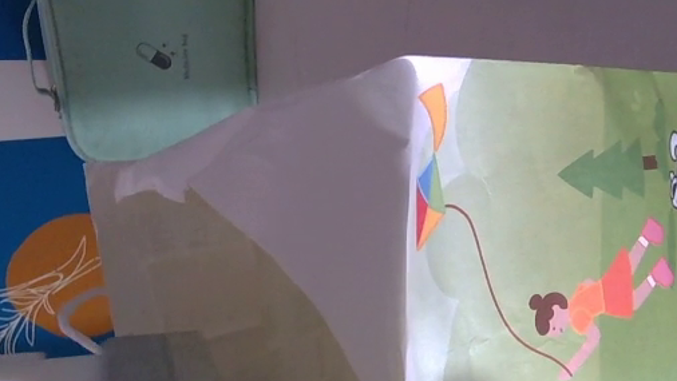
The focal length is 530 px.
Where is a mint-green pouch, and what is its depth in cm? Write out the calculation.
Position in the image: (147, 12)
Endpoints: (44, 45), (253, 37)
Size in the image = √((253 - 44)² + (45 - 37)²) = 209 px
Real size ≈ 22.7 cm
Distance from the camera = focal length × real size / size in the image = 530 × 22.7 / 209 = 57.6 cm
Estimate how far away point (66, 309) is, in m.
0.65
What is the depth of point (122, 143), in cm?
61.5
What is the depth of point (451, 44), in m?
0.39
